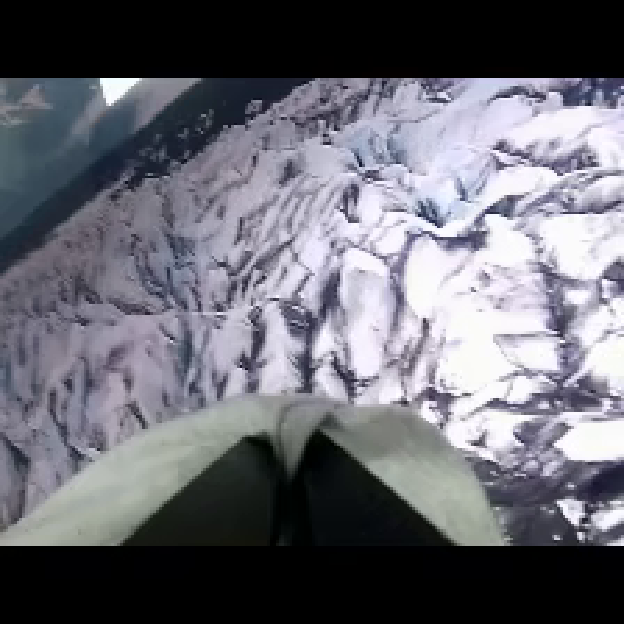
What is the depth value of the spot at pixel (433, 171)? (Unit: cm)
25.8
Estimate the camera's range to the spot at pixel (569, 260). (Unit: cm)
22.6
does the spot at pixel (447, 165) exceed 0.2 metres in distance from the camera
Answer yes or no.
yes
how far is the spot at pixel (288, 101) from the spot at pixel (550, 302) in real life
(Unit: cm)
15.4
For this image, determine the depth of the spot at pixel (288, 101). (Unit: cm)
30.1
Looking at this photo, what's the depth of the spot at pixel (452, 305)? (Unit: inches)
9.8
